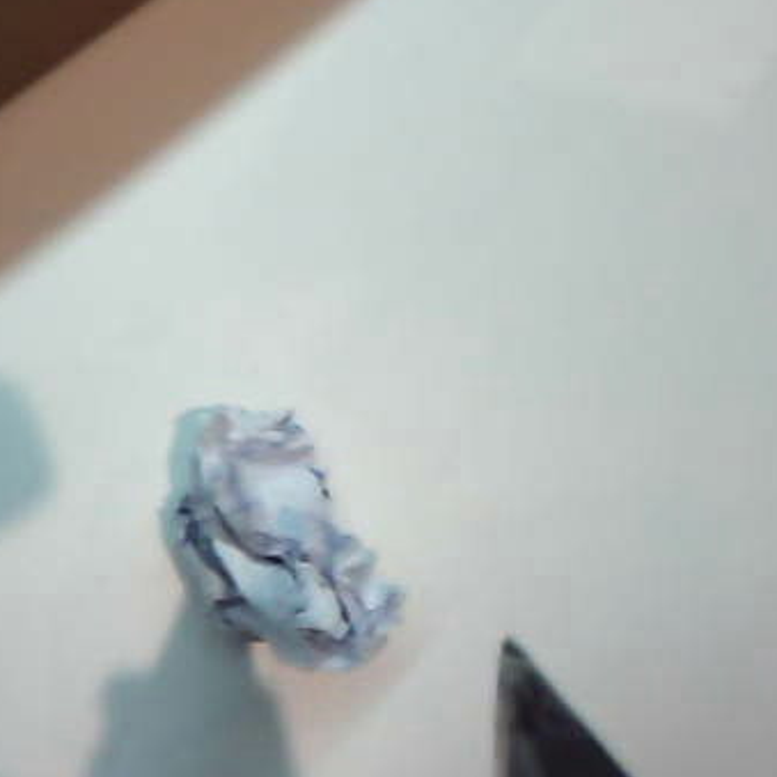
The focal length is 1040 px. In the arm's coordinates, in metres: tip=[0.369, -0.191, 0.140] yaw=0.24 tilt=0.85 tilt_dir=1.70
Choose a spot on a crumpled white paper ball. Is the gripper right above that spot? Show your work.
Crumpled white paper ball: at (278, 532)
Where the gripper would land: (171, 654)
Offset right in the picture ≈ 0.018 m
Offset up in the picture ≈ 0.021 m
Picture right, in the arm's axes = (cos(yaw), sin(yaw)) = (cos(0.24), sin(0.24)) = (0.971, 0.238)
Picture up, in the arm's axes = (-sin(yaw), cos(yaw)) = (-0.238, 0.971)
Move = offset right * picture right + offset up * picture up = 0.018 * (0.971, 0.238) + 0.021 * (-0.238, 0.971) = (0.012, 0.025) m
New position = tip + move = (0.369, -0.191) + (0.012, 0.025) = (0.381, -0.166) m
Distance to move = sqrt(0.012^2 + 0.025^2) = 0.028 m
Lined up (within 0.02 m)? 0.028 >= 0.02, so no
